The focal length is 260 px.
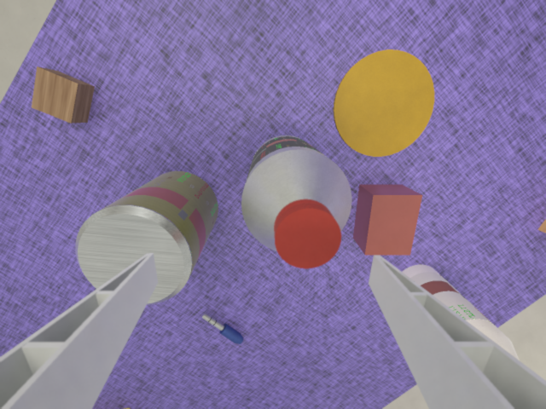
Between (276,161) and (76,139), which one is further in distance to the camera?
(76,139)

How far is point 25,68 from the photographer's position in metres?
0.229

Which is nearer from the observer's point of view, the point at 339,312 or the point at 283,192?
the point at 283,192

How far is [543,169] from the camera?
0.882 ft

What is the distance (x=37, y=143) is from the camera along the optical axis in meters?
0.249

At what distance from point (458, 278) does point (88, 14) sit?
0.451 meters

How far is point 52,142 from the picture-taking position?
24.9 centimetres

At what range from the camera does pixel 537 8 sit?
8.78 inches

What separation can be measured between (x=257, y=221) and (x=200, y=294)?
19.9 centimetres

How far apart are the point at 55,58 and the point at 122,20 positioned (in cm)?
6.8

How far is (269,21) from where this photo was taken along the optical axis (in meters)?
0.221

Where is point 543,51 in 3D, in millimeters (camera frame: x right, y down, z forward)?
(240, -135, 234)

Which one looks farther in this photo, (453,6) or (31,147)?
(31,147)

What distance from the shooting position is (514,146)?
0.854ft

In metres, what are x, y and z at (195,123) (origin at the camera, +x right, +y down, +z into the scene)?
(-0.072, -0.075, 0.247)

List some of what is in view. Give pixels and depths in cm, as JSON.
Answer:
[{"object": "block", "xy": [386, 219], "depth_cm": 24.2}, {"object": "bottle", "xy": [299, 219], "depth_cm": 11.5}, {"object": "can", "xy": [150, 226], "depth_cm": 16.1}, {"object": "plug", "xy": [225, 330], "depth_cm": 31.2}, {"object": "coaster", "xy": [384, 103], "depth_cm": 24.1}]

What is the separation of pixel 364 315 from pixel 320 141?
0.722ft

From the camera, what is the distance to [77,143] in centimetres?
25.0
